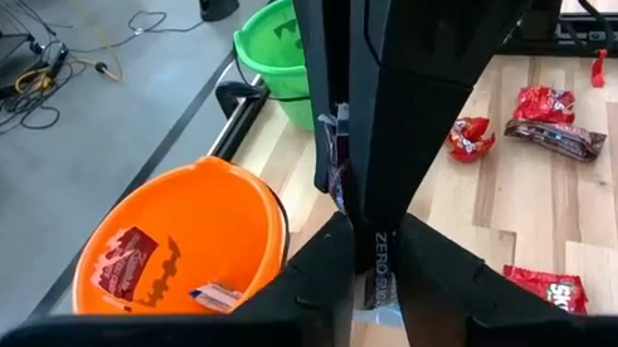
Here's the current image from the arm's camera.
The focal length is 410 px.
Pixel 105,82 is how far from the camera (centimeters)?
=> 245.0 cm.
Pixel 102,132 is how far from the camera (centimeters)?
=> 215.1 cm.
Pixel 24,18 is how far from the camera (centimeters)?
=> 319.8 cm.
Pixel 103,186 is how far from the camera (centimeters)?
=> 189.4 cm.
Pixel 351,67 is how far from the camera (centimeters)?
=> 8.9 cm.
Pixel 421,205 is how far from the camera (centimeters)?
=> 44.0 cm.
